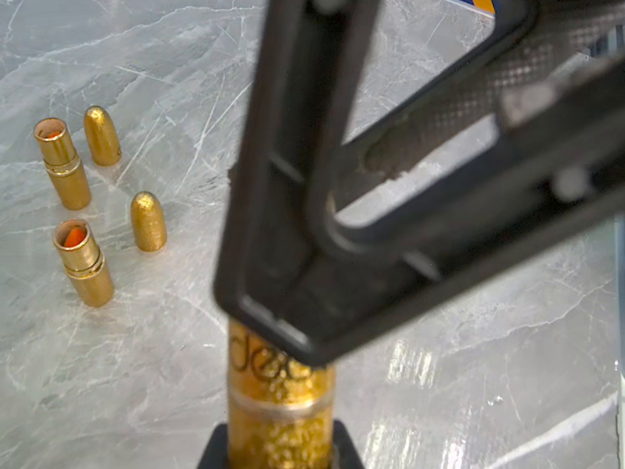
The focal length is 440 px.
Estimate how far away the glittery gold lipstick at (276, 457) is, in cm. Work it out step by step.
Real size ≈ 1.7 cm
Opposite edges: (228, 457), (330, 457)
Size in pixels = 330 - 228 = 102 px
Depth = focal length × real size / size in pixels = 440 × 1.7 / 102 = 7.3 cm
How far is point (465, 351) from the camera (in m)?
0.256
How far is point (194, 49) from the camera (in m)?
0.375
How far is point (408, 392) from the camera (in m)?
0.238
